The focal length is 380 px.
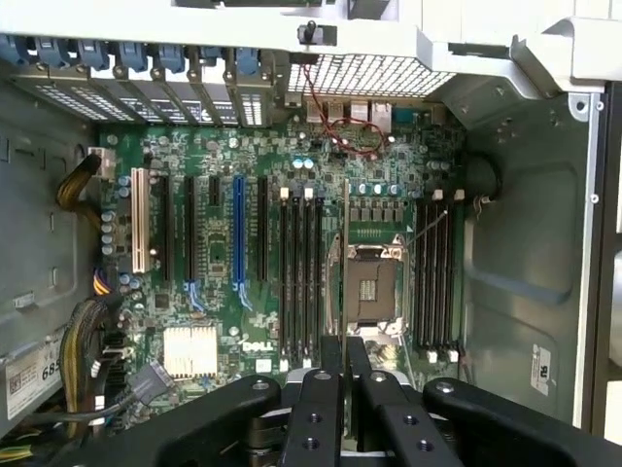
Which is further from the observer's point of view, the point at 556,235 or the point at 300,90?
the point at 300,90

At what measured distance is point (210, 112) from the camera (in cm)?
28.7

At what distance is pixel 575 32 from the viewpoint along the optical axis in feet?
0.657

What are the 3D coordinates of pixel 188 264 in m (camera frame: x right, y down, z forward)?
(-0.106, 0.023, 0.331)

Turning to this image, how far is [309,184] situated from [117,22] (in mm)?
191

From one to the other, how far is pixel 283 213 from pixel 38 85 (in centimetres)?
19.1

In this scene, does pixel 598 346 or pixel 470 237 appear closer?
pixel 598 346

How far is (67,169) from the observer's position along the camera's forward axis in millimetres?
287

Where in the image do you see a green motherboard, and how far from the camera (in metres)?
(292, 243), 0.339 metres

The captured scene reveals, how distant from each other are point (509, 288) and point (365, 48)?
0.214 m

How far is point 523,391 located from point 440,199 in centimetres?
16.9

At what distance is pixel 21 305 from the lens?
234mm

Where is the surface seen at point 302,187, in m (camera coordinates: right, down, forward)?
(-0.007, -0.045, 0.338)

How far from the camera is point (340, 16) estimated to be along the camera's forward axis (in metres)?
0.344

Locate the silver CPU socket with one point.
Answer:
[371, 287]

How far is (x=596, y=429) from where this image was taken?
0.750ft

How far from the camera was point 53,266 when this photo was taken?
0.881ft

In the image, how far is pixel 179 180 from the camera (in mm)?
328

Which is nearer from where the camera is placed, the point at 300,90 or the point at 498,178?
the point at 300,90
